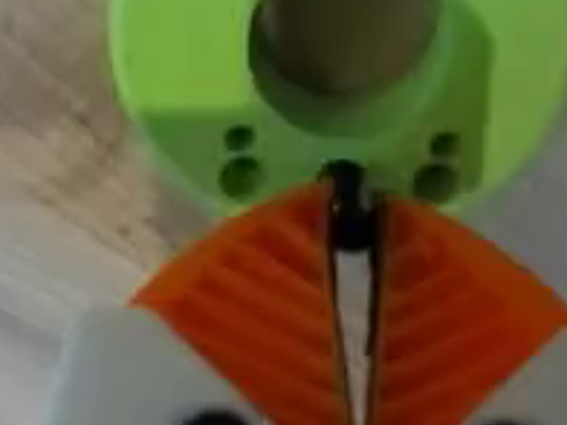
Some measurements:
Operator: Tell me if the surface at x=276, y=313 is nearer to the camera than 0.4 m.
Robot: yes
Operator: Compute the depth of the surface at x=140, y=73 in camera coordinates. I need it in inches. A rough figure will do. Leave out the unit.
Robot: 8
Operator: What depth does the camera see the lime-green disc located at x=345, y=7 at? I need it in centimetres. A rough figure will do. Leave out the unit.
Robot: 21
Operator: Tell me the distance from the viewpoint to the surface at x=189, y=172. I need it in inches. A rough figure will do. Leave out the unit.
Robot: 8
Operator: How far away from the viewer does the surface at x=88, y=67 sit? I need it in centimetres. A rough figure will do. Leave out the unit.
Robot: 22
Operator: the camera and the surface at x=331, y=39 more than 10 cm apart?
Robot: yes
